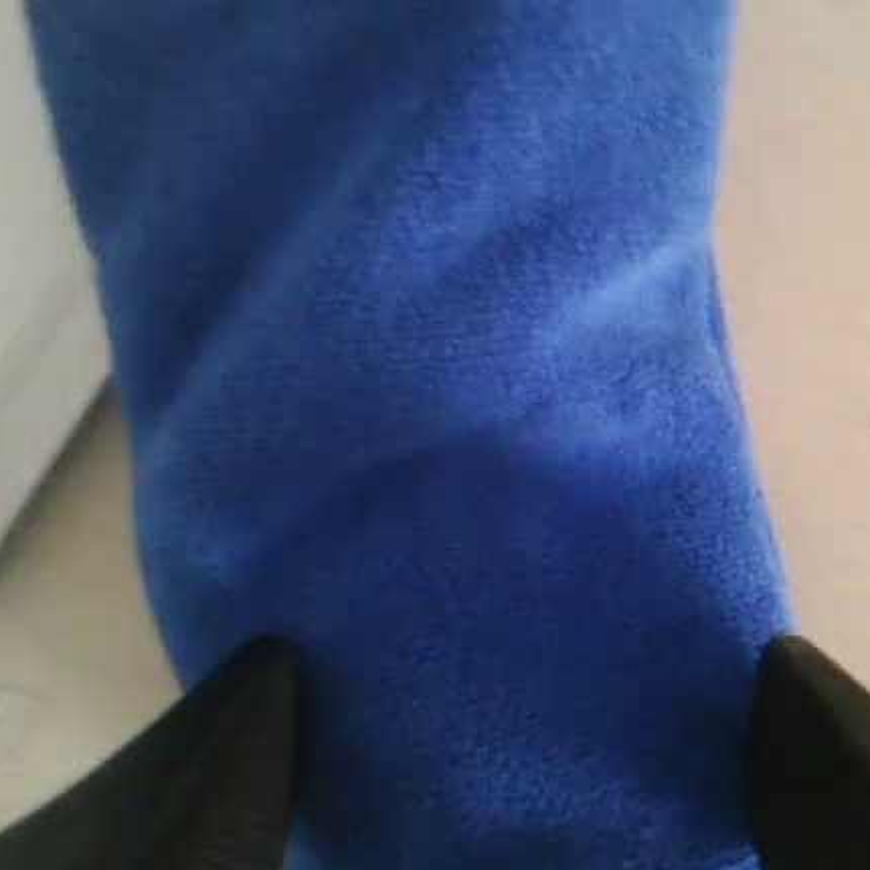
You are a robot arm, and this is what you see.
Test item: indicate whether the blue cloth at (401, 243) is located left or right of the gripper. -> left
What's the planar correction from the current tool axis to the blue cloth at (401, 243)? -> left by 1.5cm; up by 5.3cm
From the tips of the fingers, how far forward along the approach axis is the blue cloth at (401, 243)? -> 1.4cm
